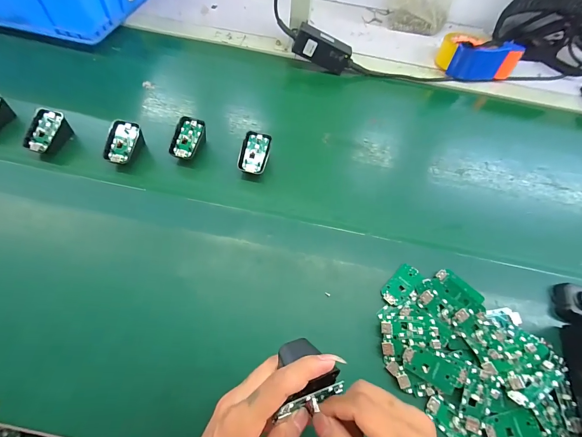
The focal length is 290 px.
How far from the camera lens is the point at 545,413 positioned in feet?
1.073

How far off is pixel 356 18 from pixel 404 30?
0.123 metres

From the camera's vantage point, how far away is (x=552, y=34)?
28.62 inches

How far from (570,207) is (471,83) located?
1.072ft

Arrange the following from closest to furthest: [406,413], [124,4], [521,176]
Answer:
[406,413] < [521,176] < [124,4]

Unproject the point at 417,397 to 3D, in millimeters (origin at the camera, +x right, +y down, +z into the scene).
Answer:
(144, 204, 328)

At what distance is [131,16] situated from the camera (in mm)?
647

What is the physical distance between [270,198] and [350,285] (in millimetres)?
178

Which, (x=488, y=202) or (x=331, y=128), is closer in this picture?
(x=488, y=202)

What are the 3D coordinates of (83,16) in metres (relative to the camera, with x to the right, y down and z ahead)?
(-0.396, -0.385, 0.547)

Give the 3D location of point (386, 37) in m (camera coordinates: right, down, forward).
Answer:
(0.232, -0.440, 0.698)

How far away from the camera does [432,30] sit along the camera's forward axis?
714 mm

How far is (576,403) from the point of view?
1.108 ft

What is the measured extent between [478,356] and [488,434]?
0.078 metres

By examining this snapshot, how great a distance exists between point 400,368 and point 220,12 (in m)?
0.840

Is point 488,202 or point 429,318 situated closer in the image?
point 429,318

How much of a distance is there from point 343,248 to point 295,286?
0.091 meters

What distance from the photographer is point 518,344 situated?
0.343 meters

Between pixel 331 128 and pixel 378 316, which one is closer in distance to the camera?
pixel 378 316

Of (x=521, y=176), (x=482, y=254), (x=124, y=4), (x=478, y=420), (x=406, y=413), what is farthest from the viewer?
(x=124, y=4)

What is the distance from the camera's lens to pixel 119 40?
2.197 ft

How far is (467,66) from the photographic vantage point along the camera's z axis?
0.616m

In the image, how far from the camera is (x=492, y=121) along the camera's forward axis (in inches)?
26.73
